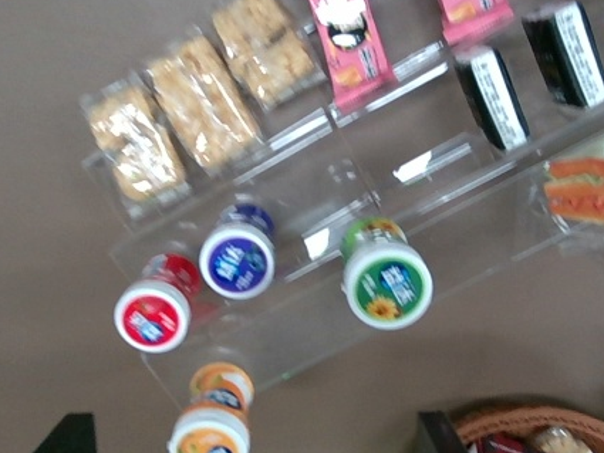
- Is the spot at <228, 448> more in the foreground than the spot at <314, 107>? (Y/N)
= Y
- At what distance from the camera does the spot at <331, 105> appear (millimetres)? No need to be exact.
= 532
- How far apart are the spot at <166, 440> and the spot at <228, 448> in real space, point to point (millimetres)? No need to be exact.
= 310
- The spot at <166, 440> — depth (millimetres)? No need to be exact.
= 651
